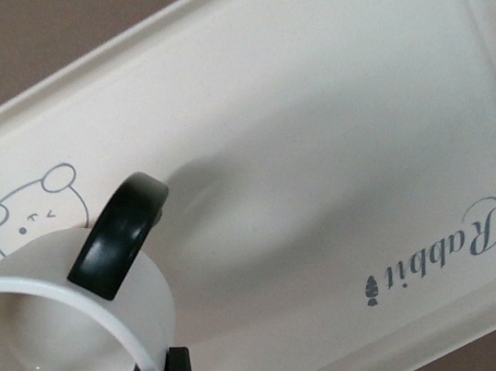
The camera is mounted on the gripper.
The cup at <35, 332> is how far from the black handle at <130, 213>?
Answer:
~9.6cm
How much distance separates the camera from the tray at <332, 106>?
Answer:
~20.9cm
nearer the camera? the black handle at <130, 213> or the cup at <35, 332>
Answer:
the black handle
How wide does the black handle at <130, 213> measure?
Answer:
~1.6cm
